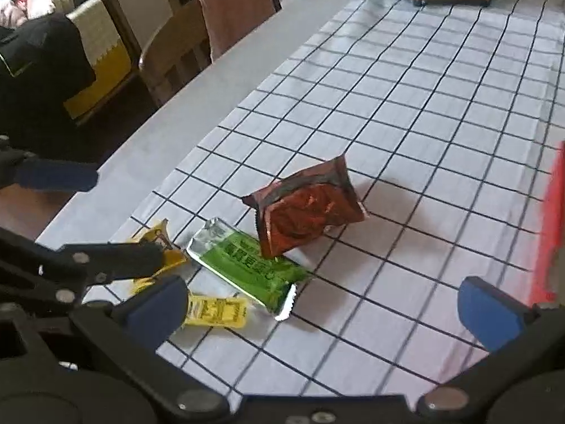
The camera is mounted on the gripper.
### Would you say the red-orange snack packet at (294, 208) is narrower than 96 mm? Return a boolean.
True

### In camera-relative terms, what left/right, up/down and forward/back movement carries the red-orange snack packet at (294, 208) to the position of the green packet at (232, 254)?
54 mm to the left; 40 mm down; 7 mm forward.

